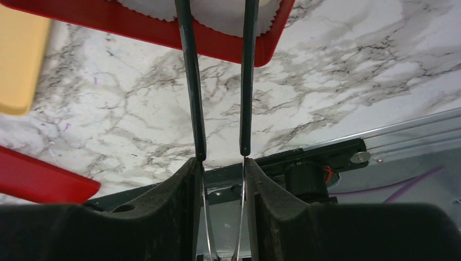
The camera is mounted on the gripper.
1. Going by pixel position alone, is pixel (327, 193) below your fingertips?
Yes.
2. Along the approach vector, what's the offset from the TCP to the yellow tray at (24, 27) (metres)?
0.149 m or so.
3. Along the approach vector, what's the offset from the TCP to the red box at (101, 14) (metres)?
0.105 m or so.
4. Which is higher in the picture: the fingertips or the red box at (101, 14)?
The red box at (101, 14) is higher in the picture.
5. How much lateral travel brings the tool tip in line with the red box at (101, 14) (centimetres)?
About 9.6 cm to the left, I think.
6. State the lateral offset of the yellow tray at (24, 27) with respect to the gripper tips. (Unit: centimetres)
My estimate is 20.2 cm to the left.
